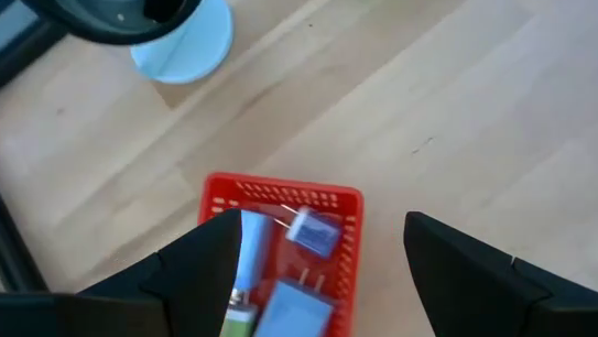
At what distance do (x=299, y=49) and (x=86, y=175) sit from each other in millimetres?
234

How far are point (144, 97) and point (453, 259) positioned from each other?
0.328 m

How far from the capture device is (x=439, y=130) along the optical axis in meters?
0.295

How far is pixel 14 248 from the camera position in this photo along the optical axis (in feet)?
1.056

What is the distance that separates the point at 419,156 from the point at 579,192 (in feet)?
0.392

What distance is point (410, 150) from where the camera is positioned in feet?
0.970

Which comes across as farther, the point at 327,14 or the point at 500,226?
the point at 327,14

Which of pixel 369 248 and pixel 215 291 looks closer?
pixel 215 291

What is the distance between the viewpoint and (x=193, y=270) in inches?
2.69

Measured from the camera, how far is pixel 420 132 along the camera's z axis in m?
0.297

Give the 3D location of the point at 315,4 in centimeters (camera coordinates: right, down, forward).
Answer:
(1.5, -15.1, 32.7)

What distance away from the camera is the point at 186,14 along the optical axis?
198 millimetres

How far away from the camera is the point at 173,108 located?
0.331 m

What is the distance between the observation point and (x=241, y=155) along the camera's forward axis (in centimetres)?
31.5

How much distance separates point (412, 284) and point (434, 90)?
0.520 ft

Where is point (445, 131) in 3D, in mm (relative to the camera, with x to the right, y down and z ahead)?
(119, -30, 294)

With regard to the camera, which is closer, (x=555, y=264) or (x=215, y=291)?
(x=215, y=291)

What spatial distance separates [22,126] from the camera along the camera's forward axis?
352 mm

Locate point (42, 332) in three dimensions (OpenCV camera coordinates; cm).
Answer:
(-2.6, 1.7, 3.5)

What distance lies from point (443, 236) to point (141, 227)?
0.963 feet

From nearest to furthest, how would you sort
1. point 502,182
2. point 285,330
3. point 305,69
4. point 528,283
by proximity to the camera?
point 528,283 → point 285,330 → point 502,182 → point 305,69

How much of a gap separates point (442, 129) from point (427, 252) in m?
0.227

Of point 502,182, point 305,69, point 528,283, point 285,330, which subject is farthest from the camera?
point 305,69
